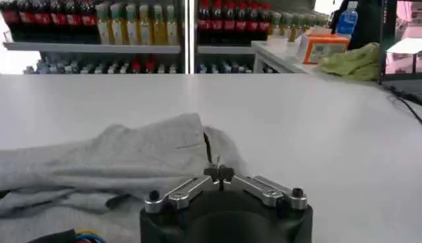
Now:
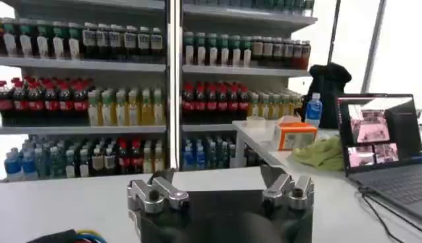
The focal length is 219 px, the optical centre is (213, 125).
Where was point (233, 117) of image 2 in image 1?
[252, 38]
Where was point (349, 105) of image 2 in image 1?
[398, 2]
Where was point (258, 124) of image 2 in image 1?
[280, 44]
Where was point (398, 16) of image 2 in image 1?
out of view
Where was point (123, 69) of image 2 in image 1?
out of view
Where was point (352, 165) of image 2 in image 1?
[387, 72]
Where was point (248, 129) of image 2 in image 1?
[269, 47]
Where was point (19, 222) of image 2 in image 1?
[46, 99]
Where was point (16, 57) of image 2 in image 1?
out of view
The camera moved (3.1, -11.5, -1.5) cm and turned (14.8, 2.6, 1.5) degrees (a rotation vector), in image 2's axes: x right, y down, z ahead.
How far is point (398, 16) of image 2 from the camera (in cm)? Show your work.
Match in image 1: out of view, so can't triangulate
Estimated depth ≈ 204.5 cm
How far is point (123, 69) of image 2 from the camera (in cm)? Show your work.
Match in image 1: out of view, so can't triangulate
Estimated depth ≈ 120.7 cm
